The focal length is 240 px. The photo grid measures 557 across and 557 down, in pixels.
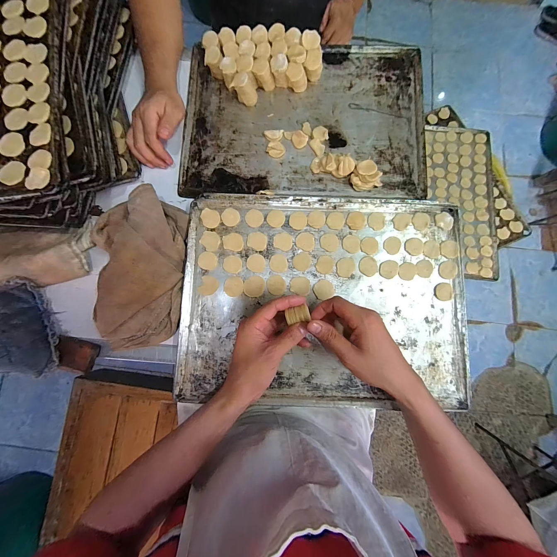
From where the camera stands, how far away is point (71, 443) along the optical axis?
0.93 meters

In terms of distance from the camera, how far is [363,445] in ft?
1.67

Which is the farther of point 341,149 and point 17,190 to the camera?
point 341,149

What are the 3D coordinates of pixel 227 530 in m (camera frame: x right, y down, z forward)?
(-0.044, 0.221, 0.207)

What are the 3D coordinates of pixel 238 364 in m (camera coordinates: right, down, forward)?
(-0.049, 0.105, 0.288)

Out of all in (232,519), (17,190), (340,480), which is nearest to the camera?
(232,519)

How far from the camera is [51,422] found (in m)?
1.08

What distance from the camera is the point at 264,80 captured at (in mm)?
443

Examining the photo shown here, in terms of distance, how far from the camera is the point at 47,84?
327 millimetres

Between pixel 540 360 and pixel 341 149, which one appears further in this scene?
pixel 540 360

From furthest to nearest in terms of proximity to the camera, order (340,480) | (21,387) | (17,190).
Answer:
(21,387) → (17,190) → (340,480)

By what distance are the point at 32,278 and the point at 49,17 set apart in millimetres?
386

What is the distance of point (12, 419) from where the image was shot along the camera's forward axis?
41.98 inches

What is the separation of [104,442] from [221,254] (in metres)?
1.05

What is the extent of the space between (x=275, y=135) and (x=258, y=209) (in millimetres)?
160

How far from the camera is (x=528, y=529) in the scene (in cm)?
26.8

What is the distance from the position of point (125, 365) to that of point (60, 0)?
113.2 centimetres

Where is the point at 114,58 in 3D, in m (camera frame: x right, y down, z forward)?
(-0.309, -0.415, 0.445)

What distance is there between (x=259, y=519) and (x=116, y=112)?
65.6 centimetres

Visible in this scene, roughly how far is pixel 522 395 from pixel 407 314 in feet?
4.29

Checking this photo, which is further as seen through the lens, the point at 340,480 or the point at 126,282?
the point at 126,282

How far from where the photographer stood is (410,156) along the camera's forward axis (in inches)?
17.36

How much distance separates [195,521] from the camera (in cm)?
22.0
